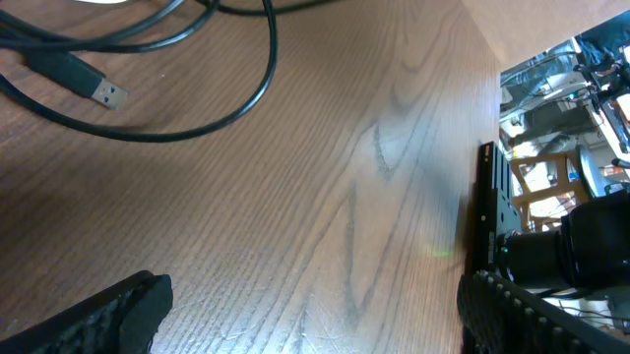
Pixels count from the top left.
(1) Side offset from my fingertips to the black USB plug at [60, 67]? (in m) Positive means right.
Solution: -0.126
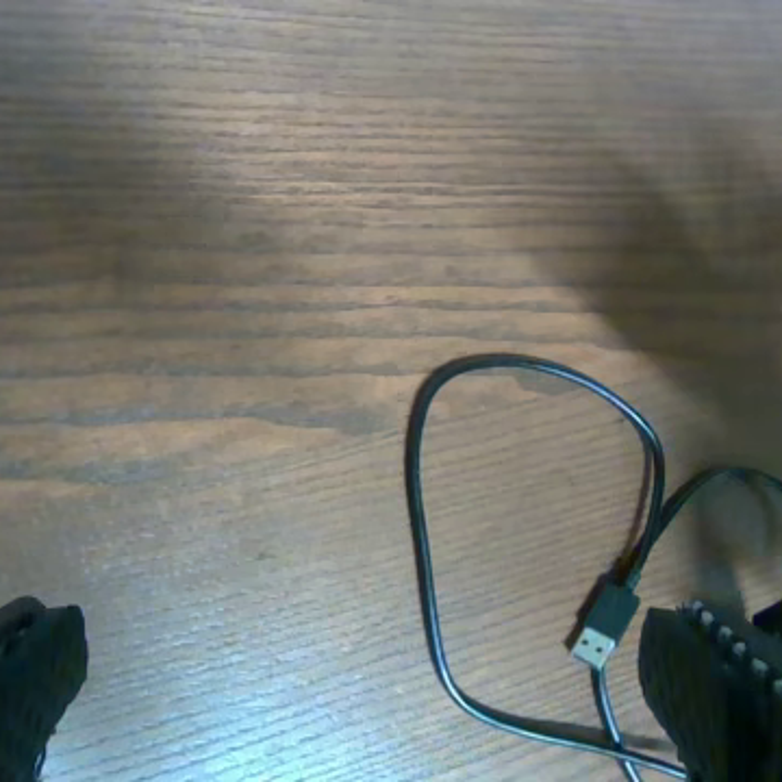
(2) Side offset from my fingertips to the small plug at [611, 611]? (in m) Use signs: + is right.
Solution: +0.098
